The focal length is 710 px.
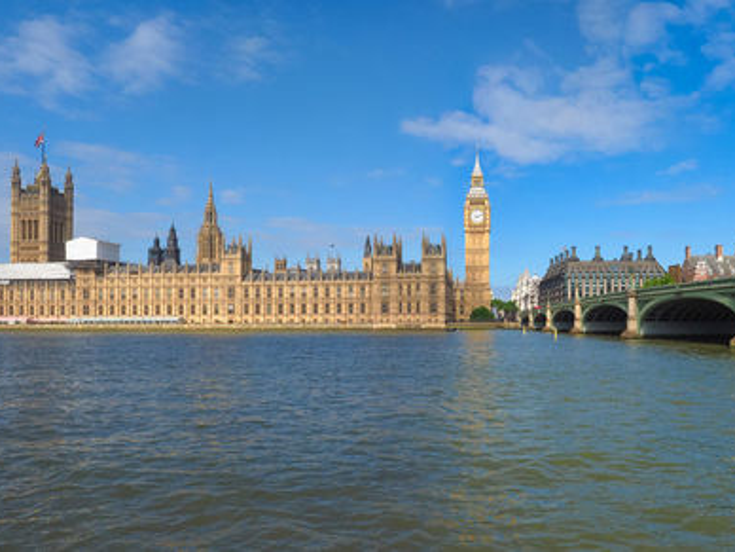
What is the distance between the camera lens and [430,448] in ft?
53.4

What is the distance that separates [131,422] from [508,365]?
2542cm

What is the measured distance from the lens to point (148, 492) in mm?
13207

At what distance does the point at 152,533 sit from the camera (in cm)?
1081

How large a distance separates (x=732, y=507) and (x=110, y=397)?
76.8ft

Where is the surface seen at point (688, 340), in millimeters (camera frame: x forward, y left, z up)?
(69056, -32908, -6634)

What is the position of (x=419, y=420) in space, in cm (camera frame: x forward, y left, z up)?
(2056, -156, -420)

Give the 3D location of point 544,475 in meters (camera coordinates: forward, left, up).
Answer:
(13.35, -3.43, -3.85)

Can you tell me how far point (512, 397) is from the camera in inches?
997

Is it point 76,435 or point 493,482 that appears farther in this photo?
point 76,435

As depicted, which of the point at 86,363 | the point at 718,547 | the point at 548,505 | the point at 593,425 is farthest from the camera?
the point at 86,363

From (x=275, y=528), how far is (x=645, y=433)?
10.5 meters

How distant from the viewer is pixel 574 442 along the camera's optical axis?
53.3ft

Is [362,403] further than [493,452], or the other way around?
[362,403]

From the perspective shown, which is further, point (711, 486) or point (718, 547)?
point (711, 486)

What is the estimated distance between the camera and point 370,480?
43.8ft

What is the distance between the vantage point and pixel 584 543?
9434 mm

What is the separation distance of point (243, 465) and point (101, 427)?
295 inches

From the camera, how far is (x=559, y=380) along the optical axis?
31033 mm

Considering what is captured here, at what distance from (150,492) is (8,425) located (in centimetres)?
1058

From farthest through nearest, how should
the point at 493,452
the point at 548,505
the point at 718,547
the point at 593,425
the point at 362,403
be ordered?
the point at 362,403
the point at 593,425
the point at 493,452
the point at 548,505
the point at 718,547

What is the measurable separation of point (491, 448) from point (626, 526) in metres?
6.07

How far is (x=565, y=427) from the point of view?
18327 mm
